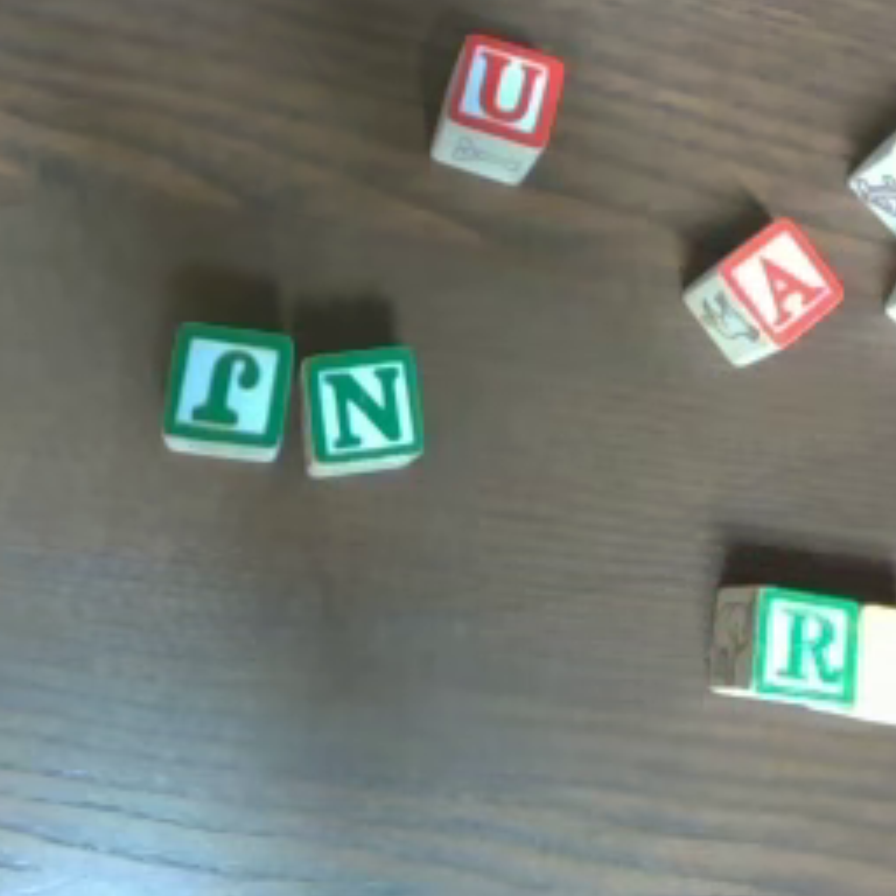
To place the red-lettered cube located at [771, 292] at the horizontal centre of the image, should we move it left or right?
Left.
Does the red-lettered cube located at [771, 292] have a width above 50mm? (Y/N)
N.
